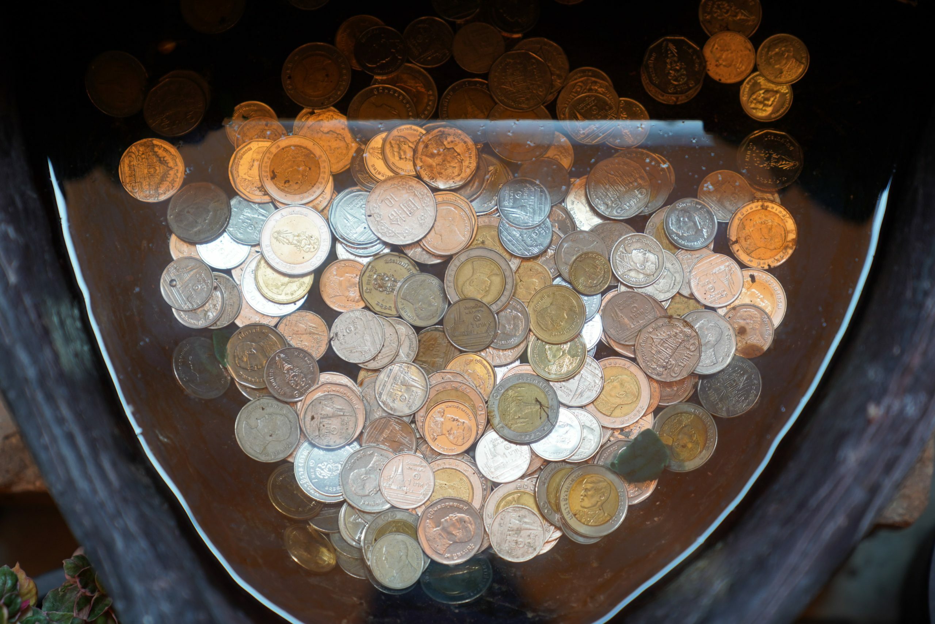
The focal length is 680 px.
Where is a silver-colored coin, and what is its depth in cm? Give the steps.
Position in the image: (321, 470)
Endpoints: (317, 499), (325, 448)
Size in the image = √((325 - 317)² + (499 - 448)²) = 52 px
Physical size ≈ 1.9 cm
Distance = focal length · physical size / size in the image = 680 · 1.9 / 52 = 24.8 cm
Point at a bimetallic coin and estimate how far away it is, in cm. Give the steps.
Position in the image: (686, 435)
Endpoints: (679, 403), (694, 469)
Size in the image = √((694 - 679)² + (469 - 403)²) = 68 px
Physical size ≈ 2.5 cm
Distance = focal length · physical size / size in the image = 680 · 2.5 / 68 = 25.0 cm
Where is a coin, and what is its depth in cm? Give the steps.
Position in the image: (316, 75)
Endpoints: (282, 80), (350, 70)
Size in the image = √((350 - 282)² + (80 - 70)²) = 69 px
Physical size ≈ 2.5 cm
Distance = focal length · physical size / size in the image = 680 · 2.5 / 69 = 24.6 cm
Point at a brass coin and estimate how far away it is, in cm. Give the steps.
Position in the image: (152, 170)
Endpoints: (119, 166), (184, 175)
Size in the image = √((184 - 119)² + (175 - 166)²) = 66 px
Physical size ≈ 2.4 cm
Distance = focal length · physical size / size in the image = 680 · 2.4 / 66 = 24.7 cm
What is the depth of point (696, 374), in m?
0.26
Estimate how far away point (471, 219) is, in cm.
25.8
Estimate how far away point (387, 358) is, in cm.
25.6
